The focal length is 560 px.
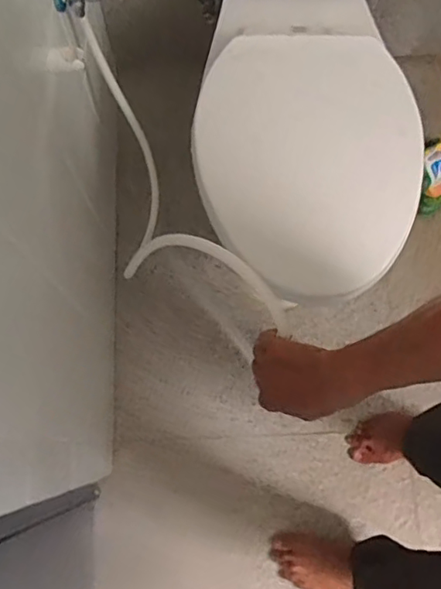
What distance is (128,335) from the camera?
118.7cm

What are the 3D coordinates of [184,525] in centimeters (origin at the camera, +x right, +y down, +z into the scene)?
(-7.0, 44.9, 109.8)

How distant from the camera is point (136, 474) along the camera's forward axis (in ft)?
3.639

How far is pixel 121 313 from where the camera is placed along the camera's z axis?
47.49 inches

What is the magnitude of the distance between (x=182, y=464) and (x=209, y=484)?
0.067 meters

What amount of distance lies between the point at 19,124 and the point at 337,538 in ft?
3.281

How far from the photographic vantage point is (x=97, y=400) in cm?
117.9

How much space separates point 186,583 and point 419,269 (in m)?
0.770

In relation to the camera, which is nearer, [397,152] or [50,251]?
[397,152]

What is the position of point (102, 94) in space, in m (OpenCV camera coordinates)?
(-0.229, -0.388, 1.067)

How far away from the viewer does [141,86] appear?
49.65 inches

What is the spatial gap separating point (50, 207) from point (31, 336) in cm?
26.9

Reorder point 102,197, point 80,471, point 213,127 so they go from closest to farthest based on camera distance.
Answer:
point 213,127 → point 80,471 → point 102,197

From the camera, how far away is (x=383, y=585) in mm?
916

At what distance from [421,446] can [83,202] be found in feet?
2.648

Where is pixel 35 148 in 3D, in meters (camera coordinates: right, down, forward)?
(-0.366, -0.289, 1.086)

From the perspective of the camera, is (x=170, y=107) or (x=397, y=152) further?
(x=170, y=107)

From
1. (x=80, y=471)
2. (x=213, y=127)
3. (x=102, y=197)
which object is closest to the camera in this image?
(x=213, y=127)

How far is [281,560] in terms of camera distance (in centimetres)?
106.1

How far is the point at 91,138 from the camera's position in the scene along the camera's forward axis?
3.656 feet

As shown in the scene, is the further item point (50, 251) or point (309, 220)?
point (50, 251)

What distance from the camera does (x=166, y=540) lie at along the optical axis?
1.095 metres

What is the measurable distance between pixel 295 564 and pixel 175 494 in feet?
0.849
